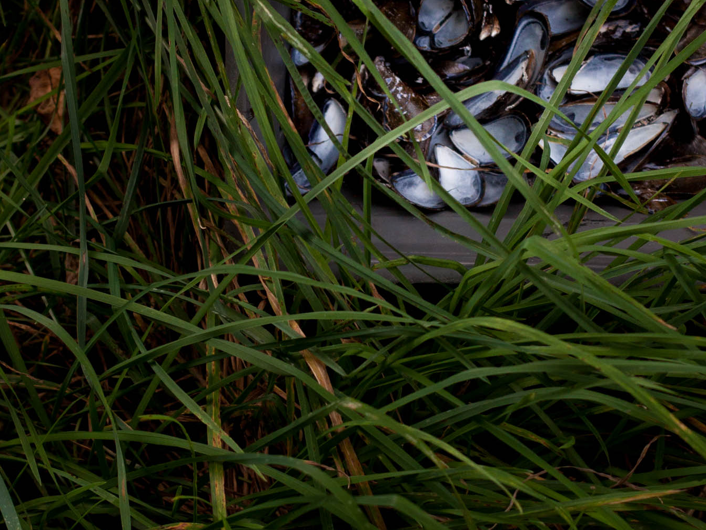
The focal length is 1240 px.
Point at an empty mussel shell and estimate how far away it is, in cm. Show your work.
Position in the image: (625, 146)
Opposite edges: (574, 175), (675, 116)
Size in pixels = sqrt((675 - 574)**2 + (175 - 116)**2) = 117 px
Actual size ~ 5.7 cm
Depth = focal length * actual size / size in pixels = 1240 * 5.7 / 117 = 60.4 cm
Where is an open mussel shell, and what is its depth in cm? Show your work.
Position in the image: (510, 69)
Opposite edges: (451, 127), (545, 26)
Size in pixels = sqrt((545 - 451)**2 + (127 - 26)**2) = 138 px
Actual size ~ 7.0 cm
Depth = focal length * actual size / size in pixels = 1240 * 7.0 / 138 = 62.9 cm
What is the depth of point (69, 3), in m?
0.618
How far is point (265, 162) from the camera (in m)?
0.525
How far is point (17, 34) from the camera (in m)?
0.605
